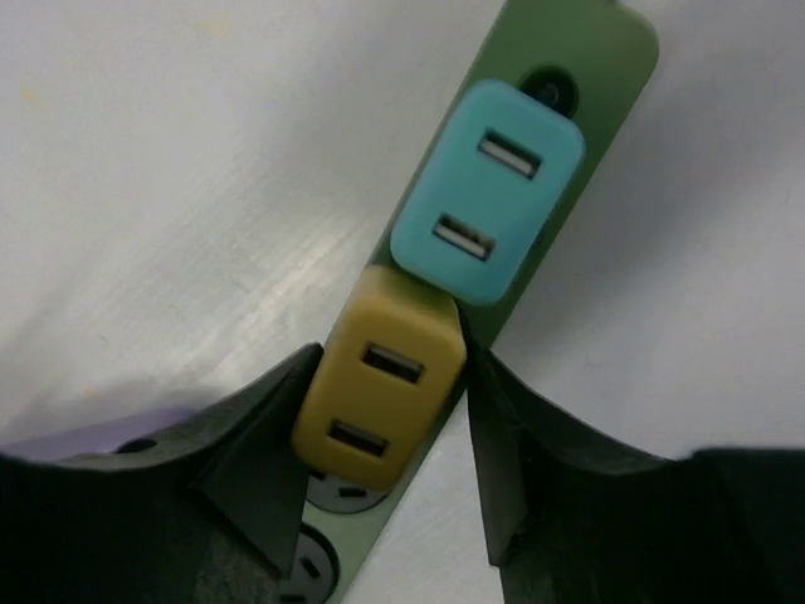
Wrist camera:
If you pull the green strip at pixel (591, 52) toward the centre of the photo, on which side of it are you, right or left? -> left
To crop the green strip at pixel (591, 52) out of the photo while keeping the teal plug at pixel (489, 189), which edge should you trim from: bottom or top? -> top
